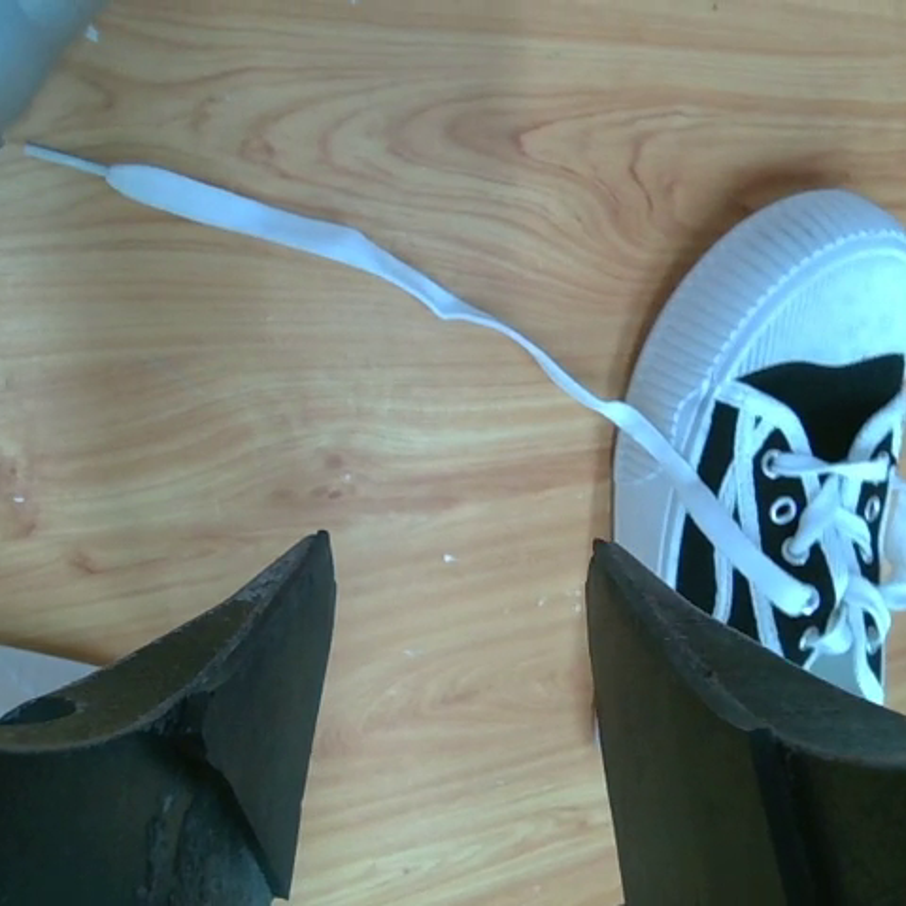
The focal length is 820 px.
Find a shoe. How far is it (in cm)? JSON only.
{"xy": [784, 353], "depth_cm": 25.2}
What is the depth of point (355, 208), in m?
0.22
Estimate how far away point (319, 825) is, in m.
0.32
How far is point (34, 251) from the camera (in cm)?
19.8
